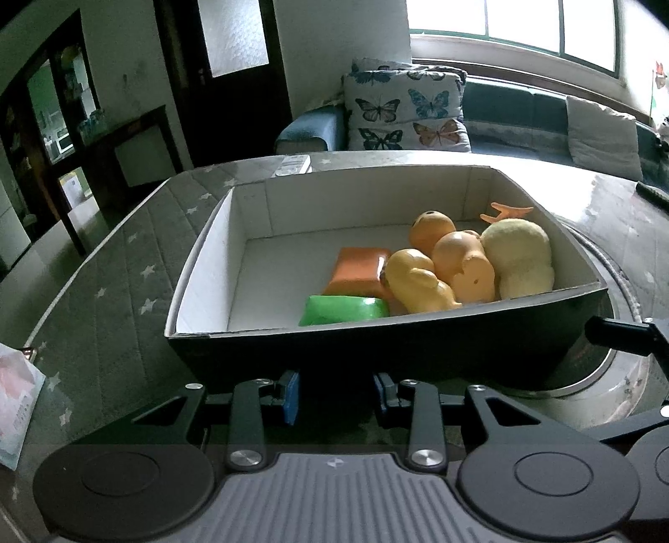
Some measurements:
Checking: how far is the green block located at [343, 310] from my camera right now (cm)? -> 20.2 centimetres
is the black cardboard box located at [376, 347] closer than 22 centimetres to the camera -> yes
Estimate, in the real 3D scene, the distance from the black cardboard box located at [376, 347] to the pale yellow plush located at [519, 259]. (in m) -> 0.135 metres
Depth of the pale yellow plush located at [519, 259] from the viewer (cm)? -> 20.3 centimetres
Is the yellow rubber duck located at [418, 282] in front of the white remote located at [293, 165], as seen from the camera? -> yes
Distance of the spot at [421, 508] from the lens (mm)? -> 45 millimetres
